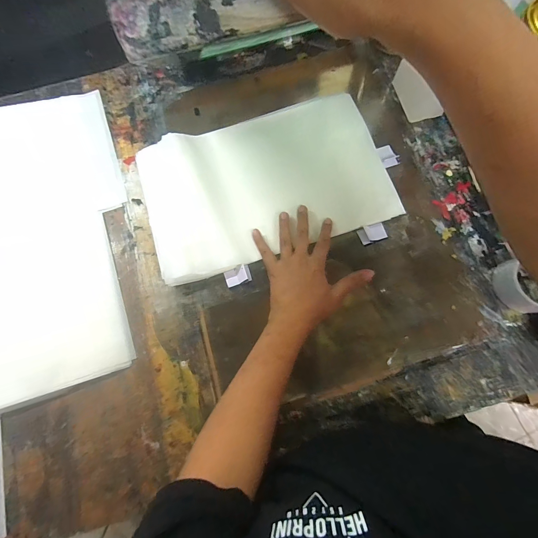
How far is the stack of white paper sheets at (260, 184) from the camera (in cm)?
48.3
